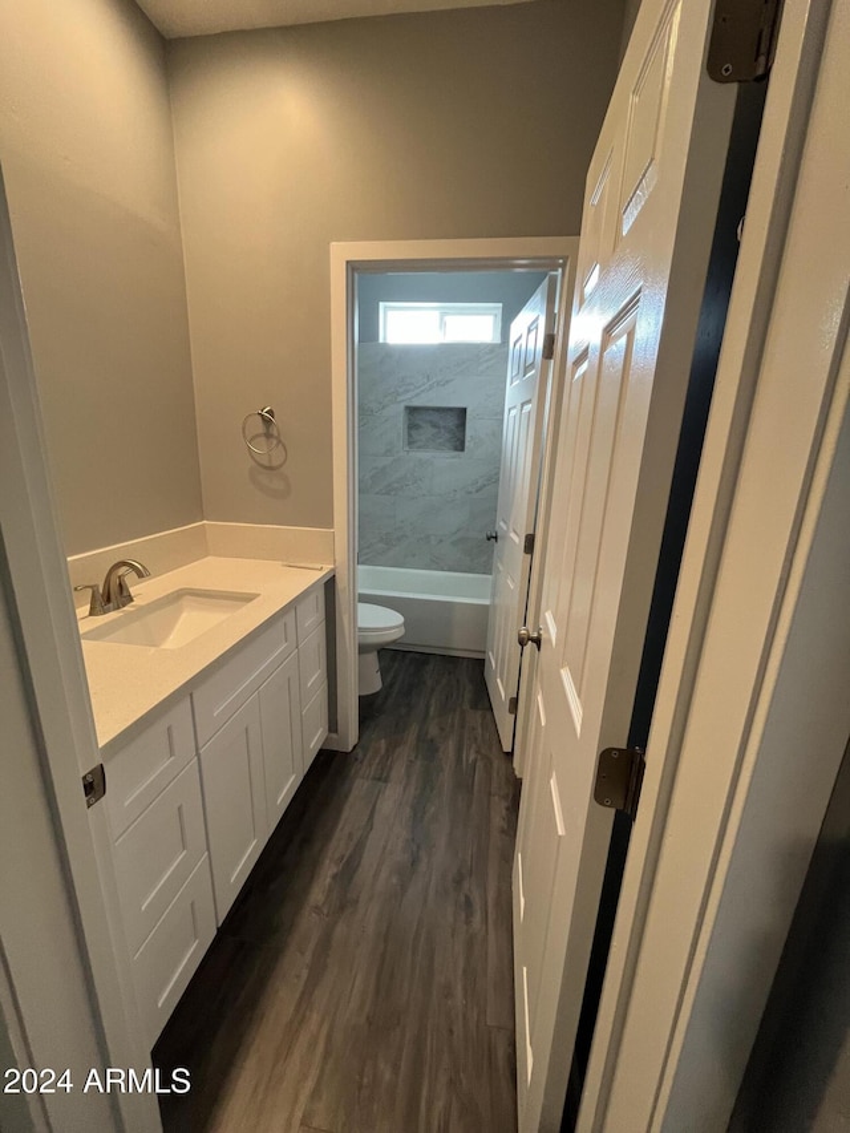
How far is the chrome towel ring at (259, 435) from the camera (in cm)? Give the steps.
Edge pixels: (255, 410), (267, 455)
Actual size ≈ 18.8 cm
Size in the image = √((267 - 255)² + (455 - 410)²) = 47 px
Focal length ≈ 470 px
Depth = focal length · actual size / size in the image = 470 · 18.8 / 47 = 188.0 cm
